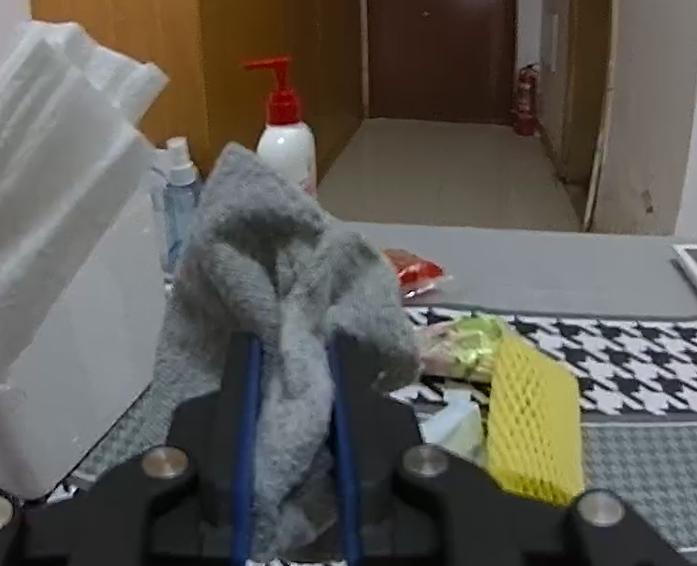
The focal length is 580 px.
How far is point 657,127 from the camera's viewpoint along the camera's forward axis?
1.417 metres

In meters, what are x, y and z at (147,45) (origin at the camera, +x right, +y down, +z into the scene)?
(-0.557, -0.654, 1.440)

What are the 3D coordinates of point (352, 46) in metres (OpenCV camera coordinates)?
(0.044, -1.467, 3.398)

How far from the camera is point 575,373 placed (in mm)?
398

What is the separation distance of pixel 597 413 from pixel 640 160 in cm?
149.6

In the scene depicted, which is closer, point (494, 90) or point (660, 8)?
point (660, 8)

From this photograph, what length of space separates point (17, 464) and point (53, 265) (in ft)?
0.522

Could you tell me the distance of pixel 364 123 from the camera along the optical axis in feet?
12.687

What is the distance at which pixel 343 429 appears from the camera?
3.57 inches

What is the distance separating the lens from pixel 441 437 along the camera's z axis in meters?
0.302

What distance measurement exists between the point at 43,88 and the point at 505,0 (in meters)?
3.870

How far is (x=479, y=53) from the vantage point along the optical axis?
3.606m

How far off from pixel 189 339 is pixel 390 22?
12.874ft

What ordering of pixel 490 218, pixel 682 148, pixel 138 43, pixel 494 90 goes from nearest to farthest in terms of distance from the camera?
1. pixel 682 148
2. pixel 138 43
3. pixel 490 218
4. pixel 494 90

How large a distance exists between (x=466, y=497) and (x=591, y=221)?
2346mm

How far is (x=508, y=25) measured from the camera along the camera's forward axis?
11.424ft

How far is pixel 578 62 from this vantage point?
2499mm

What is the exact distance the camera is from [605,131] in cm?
197.7

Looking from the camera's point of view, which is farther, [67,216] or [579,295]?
[579,295]

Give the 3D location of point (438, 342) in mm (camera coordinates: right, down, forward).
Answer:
(61, 41, 389)

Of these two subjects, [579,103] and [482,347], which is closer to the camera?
[482,347]

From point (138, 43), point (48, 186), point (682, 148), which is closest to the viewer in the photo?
point (48, 186)

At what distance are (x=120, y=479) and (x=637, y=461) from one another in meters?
0.334
